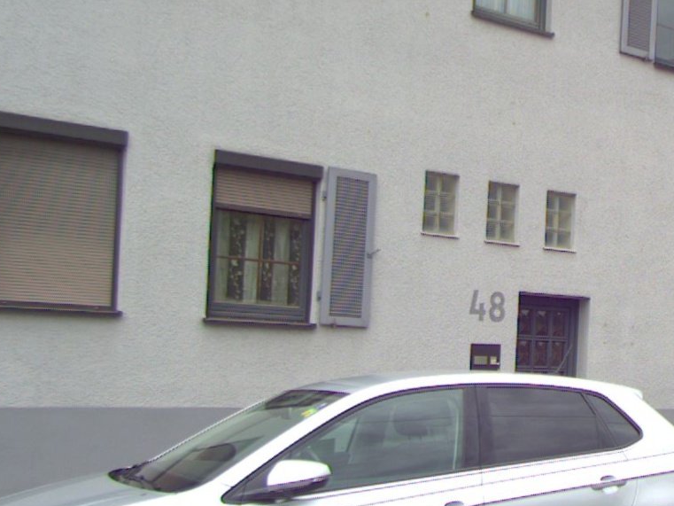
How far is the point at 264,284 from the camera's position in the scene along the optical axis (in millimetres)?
8582

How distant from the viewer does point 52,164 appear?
7759 millimetres

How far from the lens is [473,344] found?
349 inches

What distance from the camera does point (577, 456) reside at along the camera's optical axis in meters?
4.08

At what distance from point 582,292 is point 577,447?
5542 millimetres

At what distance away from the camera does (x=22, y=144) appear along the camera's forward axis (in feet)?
25.2

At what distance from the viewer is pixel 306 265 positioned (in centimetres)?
832

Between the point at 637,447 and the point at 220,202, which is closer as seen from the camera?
the point at 637,447

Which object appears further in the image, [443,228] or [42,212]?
[443,228]

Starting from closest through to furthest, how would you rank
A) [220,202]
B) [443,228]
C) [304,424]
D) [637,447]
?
[304,424] → [637,447] → [220,202] → [443,228]

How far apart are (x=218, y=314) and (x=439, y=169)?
2576 millimetres

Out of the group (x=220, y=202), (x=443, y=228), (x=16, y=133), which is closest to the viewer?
(x=16, y=133)

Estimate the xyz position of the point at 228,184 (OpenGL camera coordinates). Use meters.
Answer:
(-0.90, 0.56, -8.20)

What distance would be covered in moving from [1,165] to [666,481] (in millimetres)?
5674

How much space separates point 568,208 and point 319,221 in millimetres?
2848

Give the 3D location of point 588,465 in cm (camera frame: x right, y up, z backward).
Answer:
(121, -99, -406)

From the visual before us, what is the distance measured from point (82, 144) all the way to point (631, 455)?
5.33 meters

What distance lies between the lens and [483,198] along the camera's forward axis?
907 centimetres

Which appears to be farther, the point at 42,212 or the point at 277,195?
the point at 277,195

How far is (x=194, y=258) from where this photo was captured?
7.92m

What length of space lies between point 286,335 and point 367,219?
130 cm

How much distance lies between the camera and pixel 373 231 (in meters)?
8.53

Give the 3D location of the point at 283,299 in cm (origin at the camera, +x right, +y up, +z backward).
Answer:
(-49, -44, -888)
